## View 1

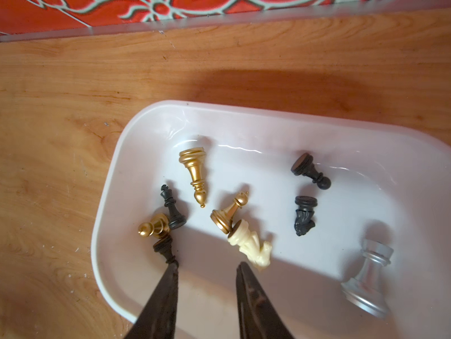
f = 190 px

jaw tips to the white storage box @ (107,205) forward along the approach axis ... 7 cm
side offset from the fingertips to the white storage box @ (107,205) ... left: 9 cm
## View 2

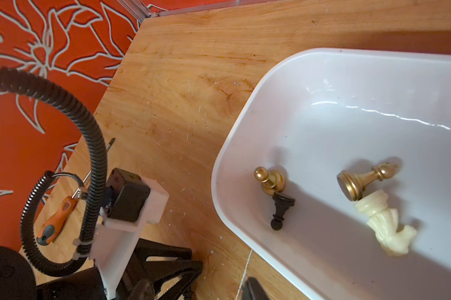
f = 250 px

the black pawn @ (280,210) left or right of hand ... right
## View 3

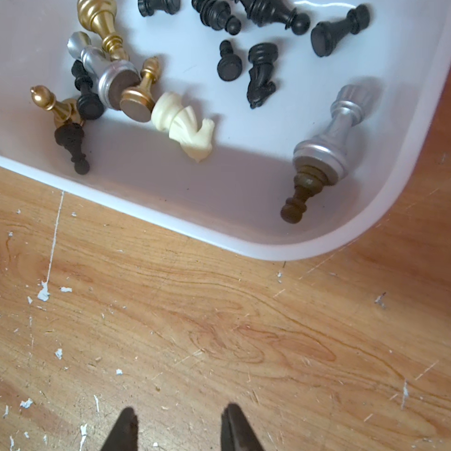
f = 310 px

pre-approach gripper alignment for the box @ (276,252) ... right: 4 cm, up: 3 cm
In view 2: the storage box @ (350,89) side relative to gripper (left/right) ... right
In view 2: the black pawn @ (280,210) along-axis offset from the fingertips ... 13 cm
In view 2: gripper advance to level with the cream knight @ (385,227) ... 8 cm
